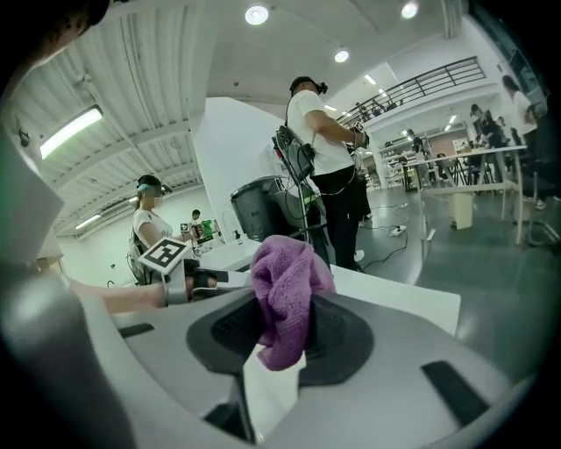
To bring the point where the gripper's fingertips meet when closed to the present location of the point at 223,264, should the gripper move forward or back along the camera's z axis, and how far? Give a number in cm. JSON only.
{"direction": "forward", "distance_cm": 62.5}

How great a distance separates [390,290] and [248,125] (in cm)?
309.7

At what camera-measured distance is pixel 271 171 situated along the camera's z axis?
2501 millimetres

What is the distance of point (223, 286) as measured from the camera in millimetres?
165

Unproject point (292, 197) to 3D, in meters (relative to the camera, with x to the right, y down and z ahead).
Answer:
(0.098, -0.201, 1.081)

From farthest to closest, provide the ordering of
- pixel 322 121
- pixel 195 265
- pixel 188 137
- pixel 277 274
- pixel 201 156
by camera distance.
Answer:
pixel 188 137
pixel 201 156
pixel 322 121
pixel 195 265
pixel 277 274

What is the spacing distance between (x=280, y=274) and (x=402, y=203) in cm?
298.5

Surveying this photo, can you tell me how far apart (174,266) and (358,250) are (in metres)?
1.519

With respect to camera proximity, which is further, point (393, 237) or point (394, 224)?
point (394, 224)

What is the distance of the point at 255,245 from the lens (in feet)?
2.973

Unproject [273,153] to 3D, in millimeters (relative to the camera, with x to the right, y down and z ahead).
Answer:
(-129, -1338, 2387)

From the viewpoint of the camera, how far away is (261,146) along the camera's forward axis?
7.961ft

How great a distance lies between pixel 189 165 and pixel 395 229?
14.452ft

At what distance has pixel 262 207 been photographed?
1297 mm

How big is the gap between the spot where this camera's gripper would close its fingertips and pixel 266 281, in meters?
0.023

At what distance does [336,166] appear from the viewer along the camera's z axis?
2.259ft

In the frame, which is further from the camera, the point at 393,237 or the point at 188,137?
the point at 188,137

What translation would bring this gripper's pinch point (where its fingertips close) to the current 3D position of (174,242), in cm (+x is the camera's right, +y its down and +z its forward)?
(-16.3, -2.0, 7.2)

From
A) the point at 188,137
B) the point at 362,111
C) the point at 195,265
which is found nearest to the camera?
the point at 195,265

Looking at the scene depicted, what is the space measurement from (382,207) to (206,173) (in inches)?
117.32

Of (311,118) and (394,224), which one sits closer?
(311,118)

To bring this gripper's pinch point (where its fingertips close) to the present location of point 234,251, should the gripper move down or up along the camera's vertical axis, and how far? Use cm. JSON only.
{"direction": "down", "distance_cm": 16.1}

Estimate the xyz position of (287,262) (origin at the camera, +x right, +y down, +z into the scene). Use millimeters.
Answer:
(4, 28, 88)

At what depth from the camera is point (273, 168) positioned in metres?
2.451

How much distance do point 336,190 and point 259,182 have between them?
78.4 cm

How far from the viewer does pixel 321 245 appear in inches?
13.76

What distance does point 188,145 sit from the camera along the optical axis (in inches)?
85.87
